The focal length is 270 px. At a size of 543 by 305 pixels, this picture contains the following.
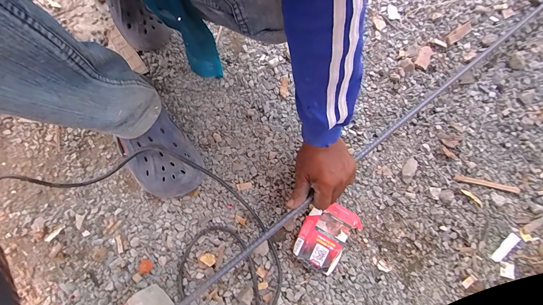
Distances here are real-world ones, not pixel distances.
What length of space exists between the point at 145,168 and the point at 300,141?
0.27m

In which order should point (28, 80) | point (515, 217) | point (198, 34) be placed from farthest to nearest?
point (515, 217)
point (198, 34)
point (28, 80)

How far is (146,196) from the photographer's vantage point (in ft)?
1.56

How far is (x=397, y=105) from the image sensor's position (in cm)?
52.0

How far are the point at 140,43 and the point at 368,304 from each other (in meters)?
0.60

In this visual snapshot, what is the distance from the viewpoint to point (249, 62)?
21.06 inches

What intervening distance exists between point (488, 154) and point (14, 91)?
0.68m

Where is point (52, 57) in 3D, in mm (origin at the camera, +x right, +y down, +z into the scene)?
(-210, -91, 260)

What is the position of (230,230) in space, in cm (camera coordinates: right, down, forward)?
(-7.0, 13.3, 46.2)

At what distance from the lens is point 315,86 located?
0.32 metres

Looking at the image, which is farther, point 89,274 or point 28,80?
point 89,274

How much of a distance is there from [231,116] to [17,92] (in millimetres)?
316

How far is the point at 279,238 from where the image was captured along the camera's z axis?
462mm

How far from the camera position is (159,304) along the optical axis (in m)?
0.40

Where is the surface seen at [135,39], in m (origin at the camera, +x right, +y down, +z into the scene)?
(-0.254, -0.211, 0.505)

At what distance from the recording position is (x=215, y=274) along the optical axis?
1.409 feet

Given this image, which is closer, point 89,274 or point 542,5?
point 89,274

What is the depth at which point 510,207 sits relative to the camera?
0.48m

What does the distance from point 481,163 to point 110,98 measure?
62.3 centimetres

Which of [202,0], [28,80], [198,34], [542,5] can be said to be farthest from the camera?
[542,5]

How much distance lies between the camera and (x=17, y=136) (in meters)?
0.50

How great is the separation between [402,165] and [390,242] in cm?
13.6

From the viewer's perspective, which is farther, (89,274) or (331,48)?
(89,274)
